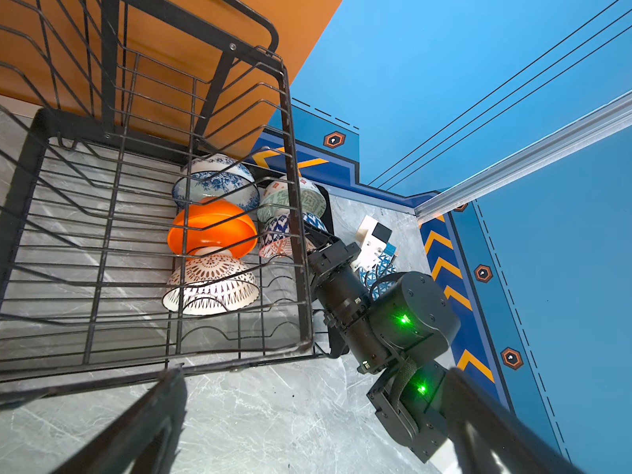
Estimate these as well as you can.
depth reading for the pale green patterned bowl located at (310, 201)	435 mm
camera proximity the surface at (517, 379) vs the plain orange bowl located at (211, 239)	the plain orange bowl located at (211, 239)
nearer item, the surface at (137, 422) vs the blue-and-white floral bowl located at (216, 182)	the surface at (137, 422)
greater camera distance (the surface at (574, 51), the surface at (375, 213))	the surface at (375, 213)
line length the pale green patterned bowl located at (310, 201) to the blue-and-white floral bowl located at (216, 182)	148 mm
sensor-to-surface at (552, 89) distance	475 mm
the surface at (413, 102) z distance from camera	462 mm
